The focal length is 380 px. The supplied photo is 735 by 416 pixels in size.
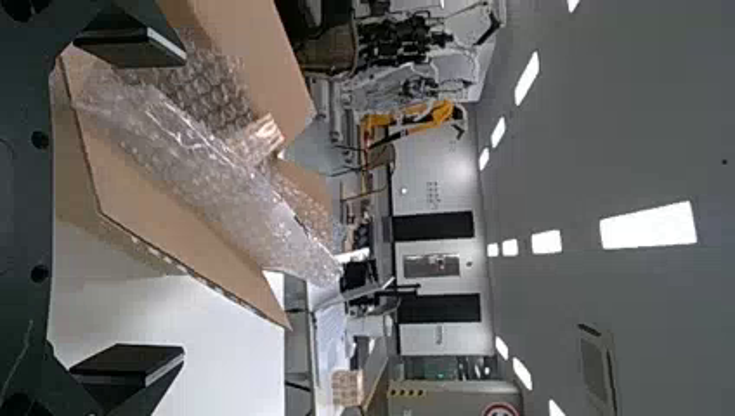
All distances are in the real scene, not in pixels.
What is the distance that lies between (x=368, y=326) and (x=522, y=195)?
17.020 feet

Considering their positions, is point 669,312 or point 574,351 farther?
point 574,351

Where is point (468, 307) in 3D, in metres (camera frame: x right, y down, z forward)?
(2.499, 2.508, 9.280)

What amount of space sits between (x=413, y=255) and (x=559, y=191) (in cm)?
533.2

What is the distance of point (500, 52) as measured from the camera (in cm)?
672.3

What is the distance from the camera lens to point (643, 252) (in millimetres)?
2865

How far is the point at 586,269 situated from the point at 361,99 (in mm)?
3488

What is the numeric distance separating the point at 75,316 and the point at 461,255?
30.926 ft

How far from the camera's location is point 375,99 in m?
5.149

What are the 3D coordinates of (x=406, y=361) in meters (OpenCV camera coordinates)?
(0.988, 3.982, 9.609)

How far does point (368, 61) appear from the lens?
124.44 inches

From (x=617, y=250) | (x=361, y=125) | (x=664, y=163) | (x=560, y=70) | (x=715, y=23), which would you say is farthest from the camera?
(x=361, y=125)

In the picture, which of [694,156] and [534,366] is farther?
[534,366]

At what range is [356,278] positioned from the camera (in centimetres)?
166.0

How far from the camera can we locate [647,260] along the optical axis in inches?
111.09

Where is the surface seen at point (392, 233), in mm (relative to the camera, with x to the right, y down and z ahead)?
(629, 679, 9612)

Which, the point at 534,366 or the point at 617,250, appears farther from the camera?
the point at 534,366

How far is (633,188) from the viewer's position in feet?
9.695

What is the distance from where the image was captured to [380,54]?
309.1 centimetres

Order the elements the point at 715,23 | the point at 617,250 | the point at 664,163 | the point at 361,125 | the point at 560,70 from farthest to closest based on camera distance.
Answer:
the point at 361,125
the point at 560,70
the point at 617,250
the point at 664,163
the point at 715,23

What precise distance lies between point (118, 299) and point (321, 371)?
3.151ft

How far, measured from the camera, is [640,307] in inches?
116.10

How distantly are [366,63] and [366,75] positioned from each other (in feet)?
5.758
